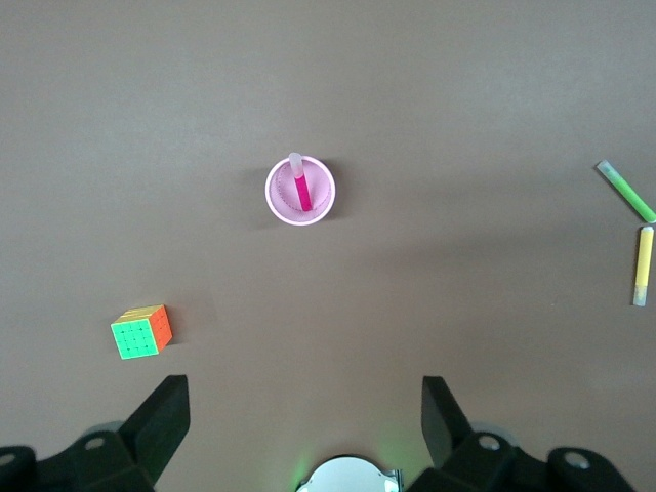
Calculate the tool-frame translation, excluding approach, that aligns the gripper with the pink marker near [294, 158].
A: 35 mm to the right, then 146 mm up B: 35 mm to the right, then 146 mm down C: 35 mm to the left, then 146 mm down D: 35 mm to the left, then 146 mm up
D
How far into the scene is the pink marker near [294, 158], counting from the camera?
A: 270 mm B: 490 mm C: 149 mm D: 82 mm
B
